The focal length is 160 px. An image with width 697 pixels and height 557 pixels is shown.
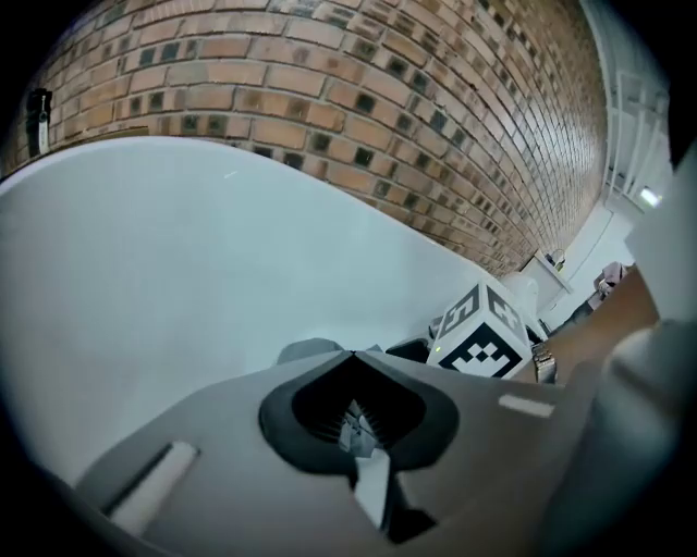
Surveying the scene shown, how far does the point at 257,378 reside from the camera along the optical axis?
0.067m

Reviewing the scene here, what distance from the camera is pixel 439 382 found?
6.1cm

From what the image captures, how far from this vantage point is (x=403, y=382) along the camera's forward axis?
6.4 cm

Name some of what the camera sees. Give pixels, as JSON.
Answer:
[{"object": "tub wall", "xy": [163, 251]}]
